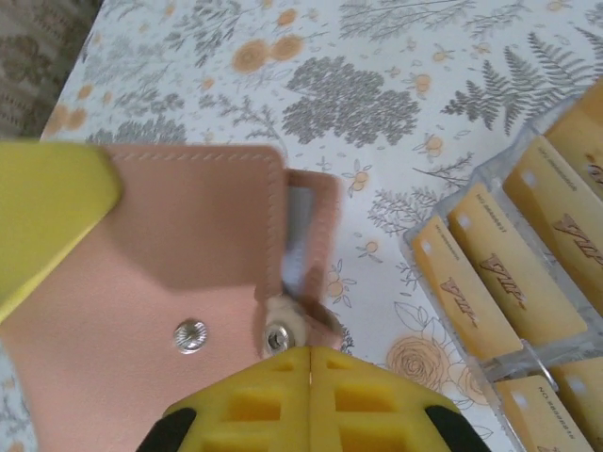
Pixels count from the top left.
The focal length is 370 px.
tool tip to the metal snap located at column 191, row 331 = 3.0 cm
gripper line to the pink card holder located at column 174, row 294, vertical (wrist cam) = up by 2.1 cm
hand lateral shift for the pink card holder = left by 3.2 cm
